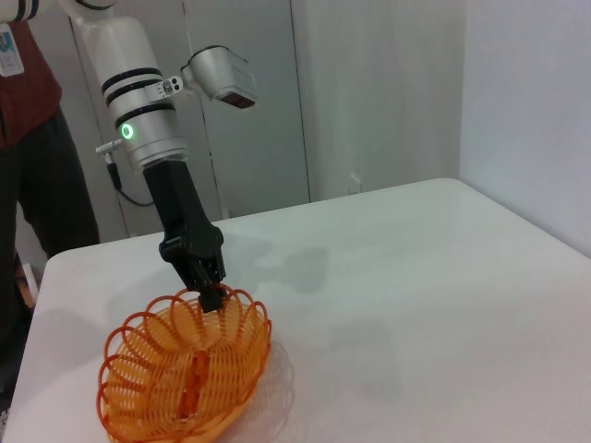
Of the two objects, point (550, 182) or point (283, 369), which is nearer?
point (283, 369)

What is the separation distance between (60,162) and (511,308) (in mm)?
1124

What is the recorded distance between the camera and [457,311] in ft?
1.86

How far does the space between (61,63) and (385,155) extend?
44.65 inches

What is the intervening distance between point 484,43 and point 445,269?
0.31 m

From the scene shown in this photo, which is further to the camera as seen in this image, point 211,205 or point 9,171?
point 211,205

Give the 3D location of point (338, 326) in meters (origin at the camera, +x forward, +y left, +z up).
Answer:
(0.559, -0.037, -0.103)

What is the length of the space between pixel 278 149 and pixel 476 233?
1578mm

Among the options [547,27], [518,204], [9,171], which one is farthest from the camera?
[9,171]

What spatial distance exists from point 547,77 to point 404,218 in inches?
9.65

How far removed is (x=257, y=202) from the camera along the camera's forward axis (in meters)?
2.31

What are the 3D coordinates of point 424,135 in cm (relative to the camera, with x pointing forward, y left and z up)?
(129.2, -28.2, 20.4)

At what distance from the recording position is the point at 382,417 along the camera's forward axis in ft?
1.47

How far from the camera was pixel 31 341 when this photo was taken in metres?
0.57

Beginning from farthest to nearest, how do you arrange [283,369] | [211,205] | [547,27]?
[211,205], [547,27], [283,369]

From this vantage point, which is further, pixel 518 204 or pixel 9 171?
pixel 9 171

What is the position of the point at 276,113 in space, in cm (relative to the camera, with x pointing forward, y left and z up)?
(215.9, 9.7, 42.8)

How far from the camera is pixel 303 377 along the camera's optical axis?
495 millimetres

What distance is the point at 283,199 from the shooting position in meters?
2.34

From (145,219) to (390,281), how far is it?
1.72m

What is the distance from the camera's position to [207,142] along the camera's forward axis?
2133mm

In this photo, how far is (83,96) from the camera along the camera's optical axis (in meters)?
1.93

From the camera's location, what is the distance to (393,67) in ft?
4.46
